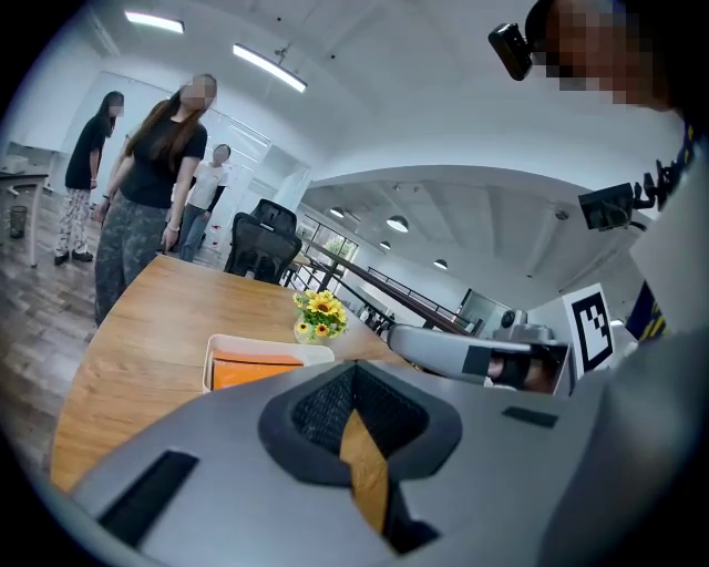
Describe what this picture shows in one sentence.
A fisheye view over a grey gripper shows a wooden table with yellow flowers and a white tray holding something orange, with several people standing around a bright, white-walled room.
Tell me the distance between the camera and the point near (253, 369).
0.21 meters
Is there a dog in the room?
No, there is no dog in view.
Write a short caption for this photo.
Gripper's view of a table and people indoors
